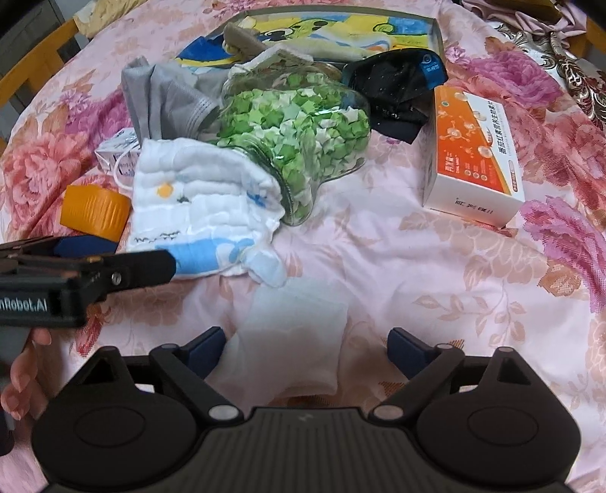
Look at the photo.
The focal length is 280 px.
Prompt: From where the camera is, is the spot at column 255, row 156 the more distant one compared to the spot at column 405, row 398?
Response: Yes.

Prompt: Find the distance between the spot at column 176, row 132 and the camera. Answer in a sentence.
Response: The depth is 18.1 centimeters.

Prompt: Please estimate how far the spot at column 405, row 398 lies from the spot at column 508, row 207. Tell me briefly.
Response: Around 18.5 centimeters.

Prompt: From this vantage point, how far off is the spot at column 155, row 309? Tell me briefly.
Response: Approximately 18.0 centimeters.

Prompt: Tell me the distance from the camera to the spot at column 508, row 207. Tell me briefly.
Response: Somewhere near 17.0 centimeters.

